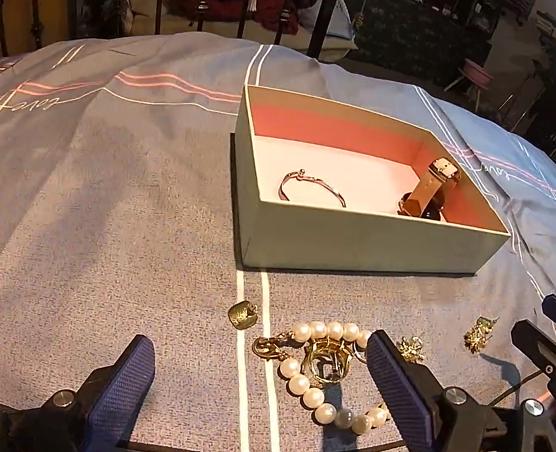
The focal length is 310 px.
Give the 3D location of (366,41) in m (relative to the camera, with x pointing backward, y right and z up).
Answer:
(-2.099, 0.737, 1.518)

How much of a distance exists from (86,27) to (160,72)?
182.5cm

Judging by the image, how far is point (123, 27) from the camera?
3.135ft

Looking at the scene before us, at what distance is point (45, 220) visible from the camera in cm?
15.4

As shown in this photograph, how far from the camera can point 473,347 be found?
167 millimetres

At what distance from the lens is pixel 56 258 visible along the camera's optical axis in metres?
0.139

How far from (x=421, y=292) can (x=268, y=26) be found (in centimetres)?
134.7

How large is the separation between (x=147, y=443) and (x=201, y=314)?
69mm

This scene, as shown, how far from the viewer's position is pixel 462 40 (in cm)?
218.1

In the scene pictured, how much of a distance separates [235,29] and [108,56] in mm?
980

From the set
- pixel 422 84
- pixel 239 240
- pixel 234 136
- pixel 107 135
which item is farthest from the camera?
pixel 422 84

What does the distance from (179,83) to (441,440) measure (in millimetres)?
352

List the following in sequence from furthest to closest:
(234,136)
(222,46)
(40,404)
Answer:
(222,46) > (234,136) > (40,404)

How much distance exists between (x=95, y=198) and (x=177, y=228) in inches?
2.51

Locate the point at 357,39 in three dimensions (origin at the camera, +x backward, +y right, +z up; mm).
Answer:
(-2071, 645, 1506)

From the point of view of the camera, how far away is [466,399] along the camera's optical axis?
62 millimetres

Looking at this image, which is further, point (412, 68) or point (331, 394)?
point (412, 68)

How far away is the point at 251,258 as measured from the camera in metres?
0.164

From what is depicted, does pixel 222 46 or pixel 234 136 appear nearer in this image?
pixel 234 136

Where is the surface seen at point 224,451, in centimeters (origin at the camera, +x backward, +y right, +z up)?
(-9.8, -2.1, -9.0)

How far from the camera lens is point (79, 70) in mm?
293

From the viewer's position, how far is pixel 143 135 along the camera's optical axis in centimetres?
22.8
